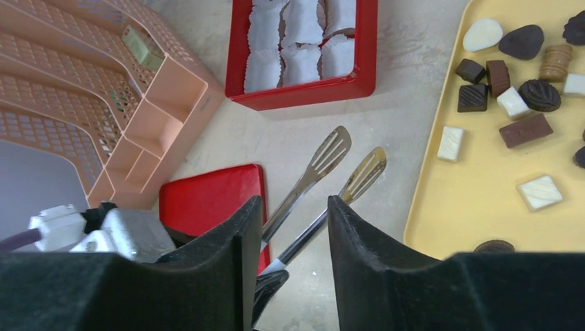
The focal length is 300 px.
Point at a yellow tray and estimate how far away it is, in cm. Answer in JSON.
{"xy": [468, 208], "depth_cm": 30.4}
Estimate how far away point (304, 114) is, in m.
0.425
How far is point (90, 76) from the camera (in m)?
0.583
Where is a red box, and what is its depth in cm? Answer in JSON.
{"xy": [352, 86], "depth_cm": 34.2}
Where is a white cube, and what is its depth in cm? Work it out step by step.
Position in the image: (541, 194)
Endpoints: (534, 179), (545, 207)
Apparent span = √((545 - 534)² + (207 - 179)²) = 30 px
True span ≈ 2.5 cm
Distance from the camera = focal length · true span / apparent span = 300 · 2.5 / 30 = 25.0 cm
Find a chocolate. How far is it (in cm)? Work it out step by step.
Position in the image: (530, 129)
Endpoints: (522, 120), (529, 141)
Apparent span = √((529 - 522)² + (141 - 120)²) = 22 px
True span ≈ 2.0 cm
Distance from the camera = focal length · true span / apparent span = 300 · 2.0 / 22 = 27.3 cm
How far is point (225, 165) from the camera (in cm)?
49.9
